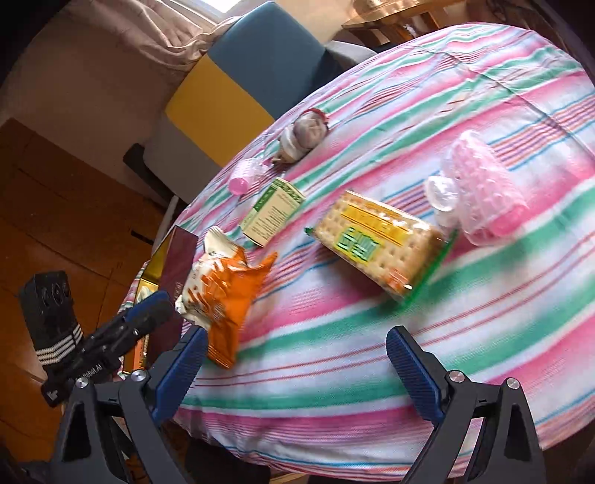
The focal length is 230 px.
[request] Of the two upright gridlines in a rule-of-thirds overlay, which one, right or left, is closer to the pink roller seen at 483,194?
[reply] Right
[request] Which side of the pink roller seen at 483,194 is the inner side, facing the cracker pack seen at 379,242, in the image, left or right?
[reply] Left
